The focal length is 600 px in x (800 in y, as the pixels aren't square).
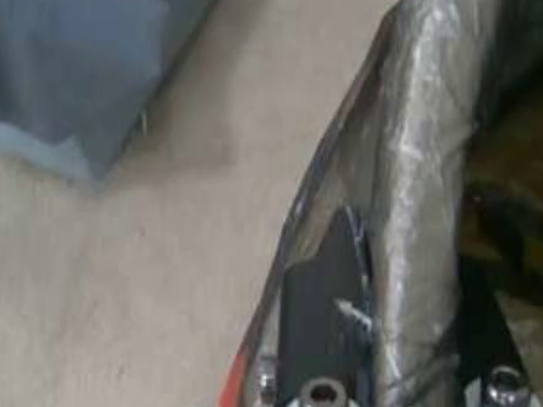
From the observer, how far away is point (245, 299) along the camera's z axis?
57.9 centimetres

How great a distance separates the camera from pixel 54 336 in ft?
1.913

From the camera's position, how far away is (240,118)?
0.702 meters

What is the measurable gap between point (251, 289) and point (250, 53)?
0.269m

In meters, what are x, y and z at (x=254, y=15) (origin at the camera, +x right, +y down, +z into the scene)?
(-0.020, -0.182, 0.795)

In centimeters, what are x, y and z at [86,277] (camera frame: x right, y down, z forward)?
(-18.7, 5.8, 61.5)

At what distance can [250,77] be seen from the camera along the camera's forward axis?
735 mm

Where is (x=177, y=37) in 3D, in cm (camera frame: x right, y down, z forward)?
(-10.5, -13.9, 69.1)

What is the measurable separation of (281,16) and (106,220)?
1.000 feet

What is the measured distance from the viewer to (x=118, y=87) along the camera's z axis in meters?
0.525

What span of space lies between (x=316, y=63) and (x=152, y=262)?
27.5cm

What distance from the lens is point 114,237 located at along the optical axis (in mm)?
636

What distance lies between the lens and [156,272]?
23.93 inches

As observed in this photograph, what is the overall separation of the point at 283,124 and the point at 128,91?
0.212m

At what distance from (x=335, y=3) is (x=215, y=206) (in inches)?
11.24

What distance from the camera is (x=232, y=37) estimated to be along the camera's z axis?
779mm

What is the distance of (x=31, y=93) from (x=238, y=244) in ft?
0.718

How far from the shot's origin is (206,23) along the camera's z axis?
797mm
